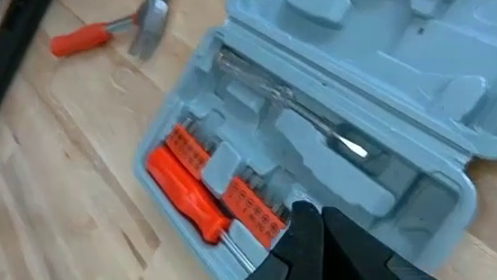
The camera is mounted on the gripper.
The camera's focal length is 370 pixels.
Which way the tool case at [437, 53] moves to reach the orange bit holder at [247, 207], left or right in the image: left.
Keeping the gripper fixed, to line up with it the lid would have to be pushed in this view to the left.
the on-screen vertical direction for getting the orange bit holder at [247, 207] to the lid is up
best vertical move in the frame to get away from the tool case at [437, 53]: down
